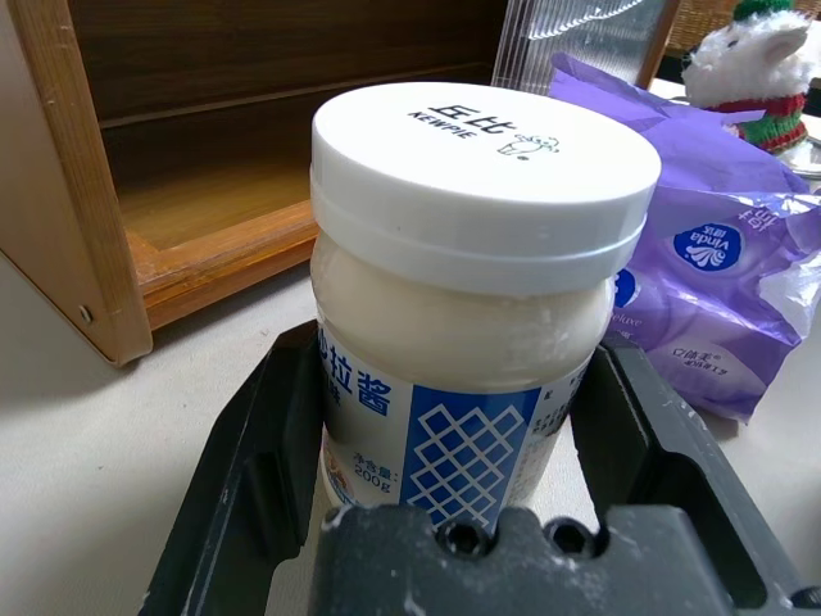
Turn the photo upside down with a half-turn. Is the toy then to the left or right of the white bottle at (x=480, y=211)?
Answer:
left
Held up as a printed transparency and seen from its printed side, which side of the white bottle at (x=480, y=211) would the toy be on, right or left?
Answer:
right
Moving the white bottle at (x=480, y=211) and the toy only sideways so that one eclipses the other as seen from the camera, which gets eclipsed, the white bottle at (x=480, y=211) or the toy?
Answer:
the toy
